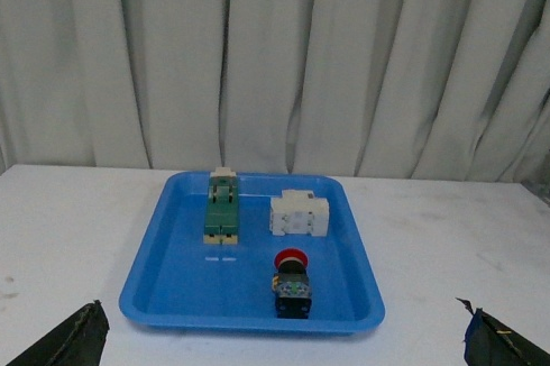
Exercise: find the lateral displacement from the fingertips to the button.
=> Right by 4.7 centimetres.
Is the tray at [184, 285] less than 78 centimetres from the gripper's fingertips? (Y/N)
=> Y.
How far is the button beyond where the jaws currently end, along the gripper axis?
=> 28.8 centimetres.
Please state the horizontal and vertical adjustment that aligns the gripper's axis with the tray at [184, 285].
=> Left by 7.1 centimetres, then down by 25.6 centimetres.
